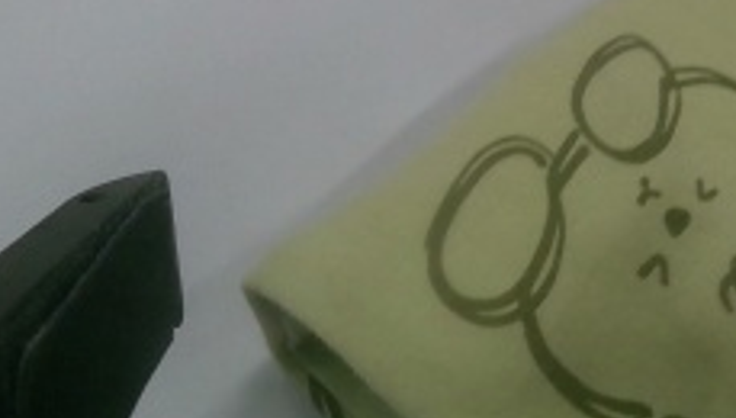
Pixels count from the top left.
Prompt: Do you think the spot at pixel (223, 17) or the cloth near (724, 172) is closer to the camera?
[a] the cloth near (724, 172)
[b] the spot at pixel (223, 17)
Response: [a] the cloth near (724, 172)

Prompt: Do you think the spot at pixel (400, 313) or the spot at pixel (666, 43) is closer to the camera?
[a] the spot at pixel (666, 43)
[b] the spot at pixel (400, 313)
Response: [b] the spot at pixel (400, 313)

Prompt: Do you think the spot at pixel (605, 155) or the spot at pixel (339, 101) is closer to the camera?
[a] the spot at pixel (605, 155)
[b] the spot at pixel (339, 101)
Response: [a] the spot at pixel (605, 155)

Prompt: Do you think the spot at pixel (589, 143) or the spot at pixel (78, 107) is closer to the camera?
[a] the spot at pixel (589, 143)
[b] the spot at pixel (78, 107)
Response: [a] the spot at pixel (589, 143)

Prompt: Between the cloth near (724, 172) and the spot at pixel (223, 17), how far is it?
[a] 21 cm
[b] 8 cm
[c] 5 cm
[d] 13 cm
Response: [d] 13 cm

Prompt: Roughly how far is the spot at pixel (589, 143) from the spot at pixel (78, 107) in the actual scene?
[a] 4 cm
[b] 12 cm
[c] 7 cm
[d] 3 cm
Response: [b] 12 cm

